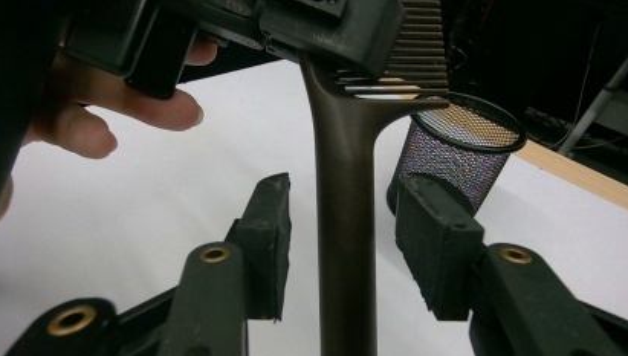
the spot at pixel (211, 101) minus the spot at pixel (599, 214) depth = 9.9 cm.
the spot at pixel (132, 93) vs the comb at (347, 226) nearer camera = The comb at (347, 226).
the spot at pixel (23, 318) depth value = 20.8 cm.
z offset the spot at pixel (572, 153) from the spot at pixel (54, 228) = 130.9 cm.
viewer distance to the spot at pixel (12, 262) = 23.6 cm.
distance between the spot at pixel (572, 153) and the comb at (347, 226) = 192.2 cm.
